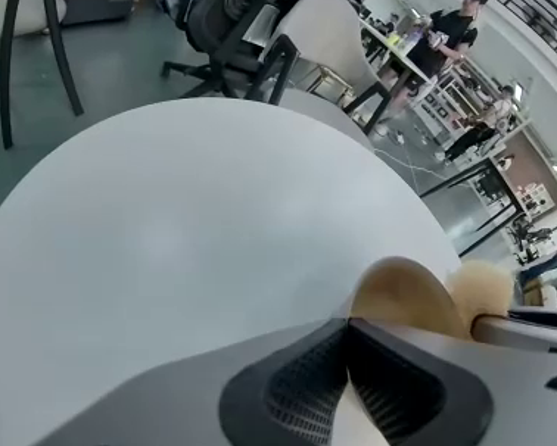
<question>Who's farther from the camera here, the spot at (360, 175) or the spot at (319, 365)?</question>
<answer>spot at (360, 175)</answer>
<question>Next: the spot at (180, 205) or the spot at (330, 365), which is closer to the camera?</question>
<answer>spot at (330, 365)</answer>
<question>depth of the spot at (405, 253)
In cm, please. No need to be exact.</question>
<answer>22</answer>
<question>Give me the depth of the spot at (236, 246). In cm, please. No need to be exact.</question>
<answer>15</answer>
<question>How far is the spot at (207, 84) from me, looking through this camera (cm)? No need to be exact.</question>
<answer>99</answer>
